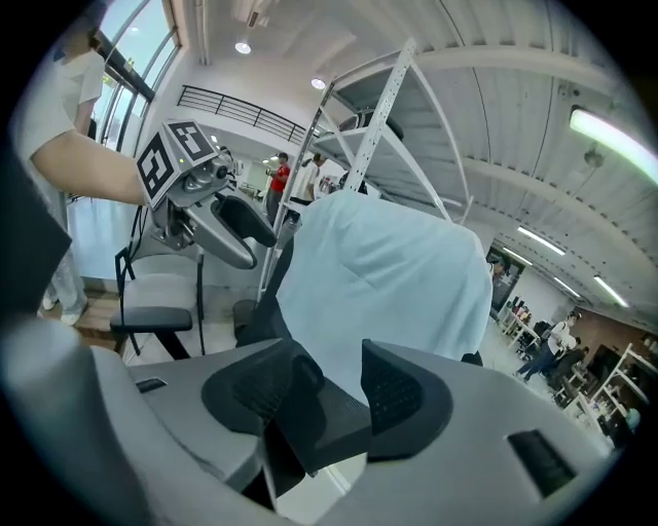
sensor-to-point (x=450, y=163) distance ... 967 millimeters
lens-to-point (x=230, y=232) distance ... 156 millimeters
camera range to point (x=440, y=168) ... 1154 millimeters
